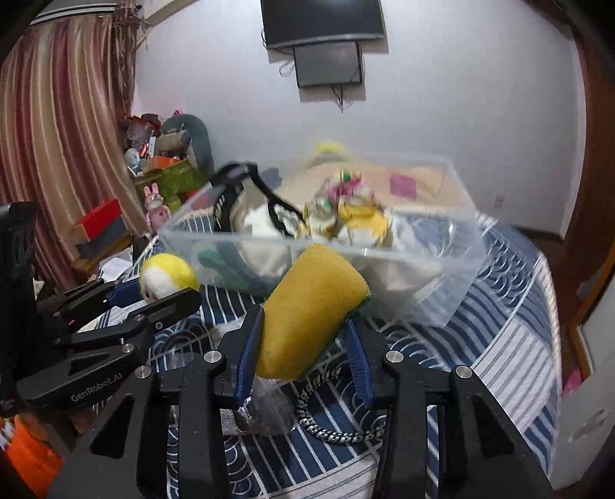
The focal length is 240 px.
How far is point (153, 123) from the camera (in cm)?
144.1
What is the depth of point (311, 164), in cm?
26.8
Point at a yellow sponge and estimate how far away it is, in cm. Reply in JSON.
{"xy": [311, 311], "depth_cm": 10.2}
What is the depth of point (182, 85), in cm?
134.0
